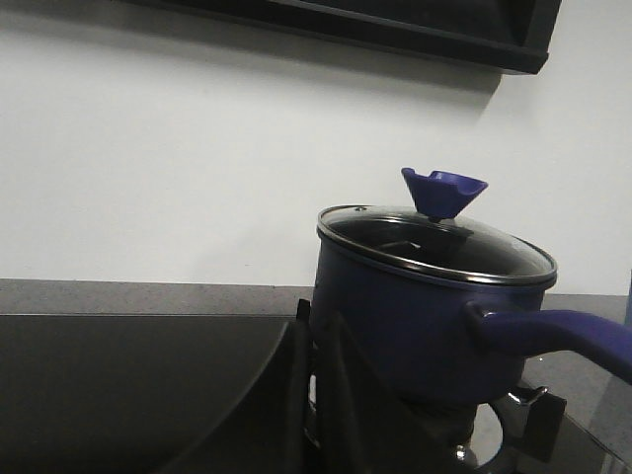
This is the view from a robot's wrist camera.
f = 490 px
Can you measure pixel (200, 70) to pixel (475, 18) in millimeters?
314 mm
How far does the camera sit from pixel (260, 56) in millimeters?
549 mm
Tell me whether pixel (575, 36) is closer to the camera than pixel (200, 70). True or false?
False
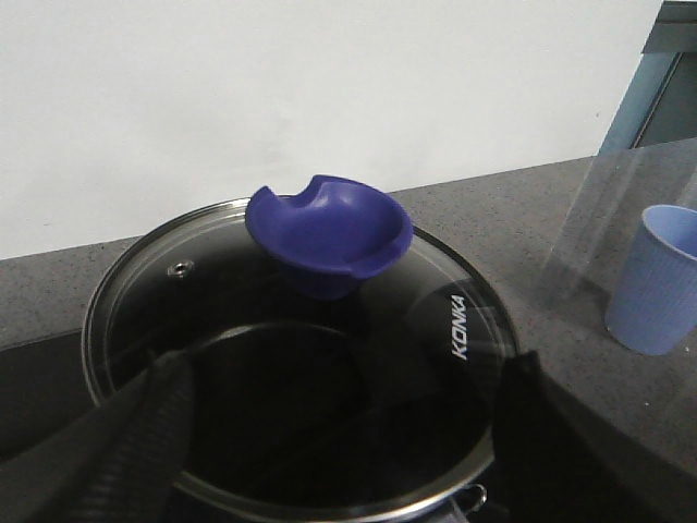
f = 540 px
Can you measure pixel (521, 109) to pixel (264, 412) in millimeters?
558 mm
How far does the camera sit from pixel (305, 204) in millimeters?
208 mm
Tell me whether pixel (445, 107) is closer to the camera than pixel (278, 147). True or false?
False
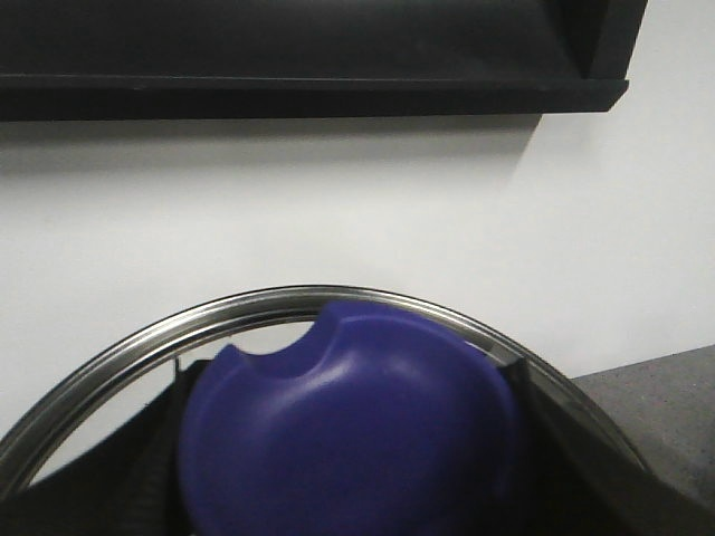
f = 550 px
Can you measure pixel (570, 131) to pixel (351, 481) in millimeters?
450 mm
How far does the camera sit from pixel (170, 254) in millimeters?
383 mm
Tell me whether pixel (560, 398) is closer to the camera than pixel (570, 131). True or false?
True
